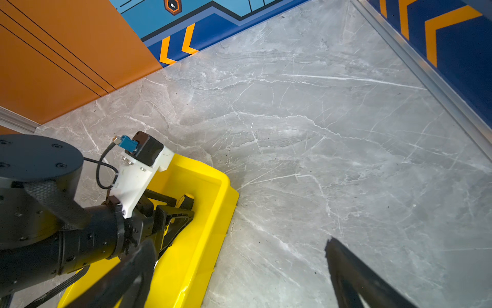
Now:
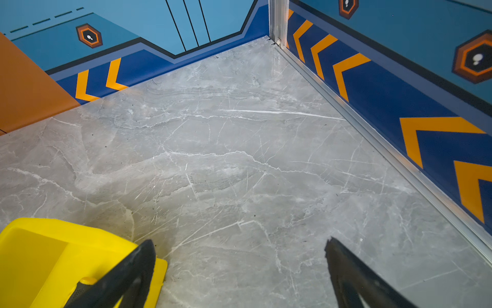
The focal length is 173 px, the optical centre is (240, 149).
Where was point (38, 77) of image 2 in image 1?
[136, 43]
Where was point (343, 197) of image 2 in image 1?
[403, 167]
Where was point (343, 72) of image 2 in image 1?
[437, 30]
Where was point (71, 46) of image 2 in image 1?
[159, 15]
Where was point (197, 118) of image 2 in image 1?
[262, 82]
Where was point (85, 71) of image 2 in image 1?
[168, 37]
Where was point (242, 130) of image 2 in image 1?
[304, 95]
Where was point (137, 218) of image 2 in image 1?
[215, 160]
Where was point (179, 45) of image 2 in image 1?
[246, 5]
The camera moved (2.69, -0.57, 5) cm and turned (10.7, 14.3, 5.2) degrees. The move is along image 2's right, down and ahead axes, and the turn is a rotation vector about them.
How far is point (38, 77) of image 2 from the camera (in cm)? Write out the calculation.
Match in image 1: (136, 43)
Lens distortion: small, but non-square pixels can throw off triangulation
Depth by eye: about 40.9 cm
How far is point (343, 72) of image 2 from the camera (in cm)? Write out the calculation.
Match in image 1: (437, 30)
Lens distortion: small, but non-square pixels can throw off triangulation
Depth by eye: about 35.4 cm
